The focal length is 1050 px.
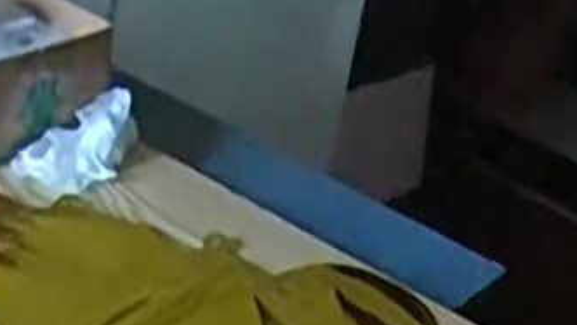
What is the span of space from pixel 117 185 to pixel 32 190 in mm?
52

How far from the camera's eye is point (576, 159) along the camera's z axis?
234.4 centimetres

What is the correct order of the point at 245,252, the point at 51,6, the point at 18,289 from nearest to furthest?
1. the point at 18,289
2. the point at 245,252
3. the point at 51,6

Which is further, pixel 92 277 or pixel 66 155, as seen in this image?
pixel 66 155

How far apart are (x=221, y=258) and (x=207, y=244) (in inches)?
0.44

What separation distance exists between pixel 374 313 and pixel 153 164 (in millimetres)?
188

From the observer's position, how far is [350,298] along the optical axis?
57.6cm

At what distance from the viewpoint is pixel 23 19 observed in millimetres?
686

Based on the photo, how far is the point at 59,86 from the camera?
2.188 ft

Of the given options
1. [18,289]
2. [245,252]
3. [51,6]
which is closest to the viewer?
[18,289]

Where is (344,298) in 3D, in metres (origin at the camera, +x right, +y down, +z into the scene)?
(0.031, 0.074, 0.576)

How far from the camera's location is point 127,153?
66.9 cm

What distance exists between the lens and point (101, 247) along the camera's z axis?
1.897 feet

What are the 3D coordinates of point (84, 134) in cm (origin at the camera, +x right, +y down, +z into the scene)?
(-12.9, -1.8, 65.4)

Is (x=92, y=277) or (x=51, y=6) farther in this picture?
(x=51, y=6)

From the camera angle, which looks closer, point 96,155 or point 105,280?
point 105,280

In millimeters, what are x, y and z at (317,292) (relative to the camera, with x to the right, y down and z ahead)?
(16, 72, 580)

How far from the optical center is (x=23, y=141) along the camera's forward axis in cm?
66.4

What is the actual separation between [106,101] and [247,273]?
168 mm

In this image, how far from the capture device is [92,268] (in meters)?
0.569

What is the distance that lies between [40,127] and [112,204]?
0.266ft

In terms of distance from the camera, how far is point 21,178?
2.097 ft

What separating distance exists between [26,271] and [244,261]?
0.122 m
